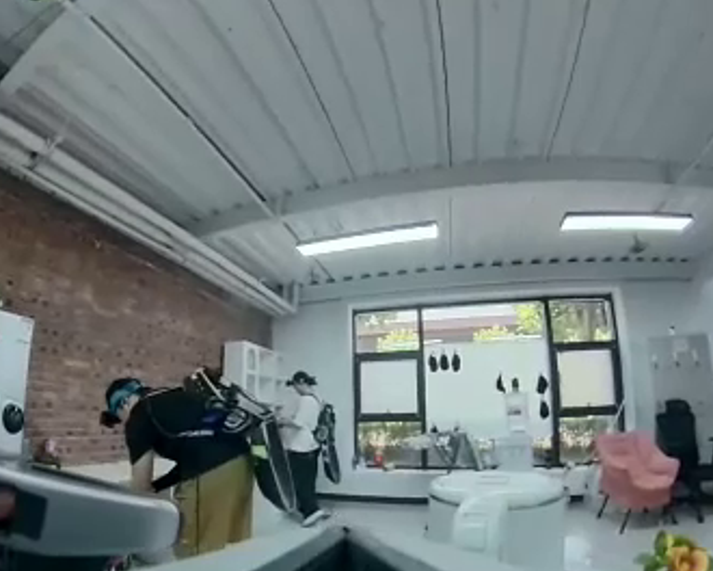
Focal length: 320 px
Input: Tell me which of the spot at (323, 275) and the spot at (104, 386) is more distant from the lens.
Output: the spot at (323, 275)
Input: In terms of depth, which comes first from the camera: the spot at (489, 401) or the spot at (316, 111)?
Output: the spot at (316, 111)
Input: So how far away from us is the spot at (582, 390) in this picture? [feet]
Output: about 11.1ft
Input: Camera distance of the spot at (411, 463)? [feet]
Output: about 12.0ft
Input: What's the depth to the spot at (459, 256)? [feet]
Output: about 12.2ft
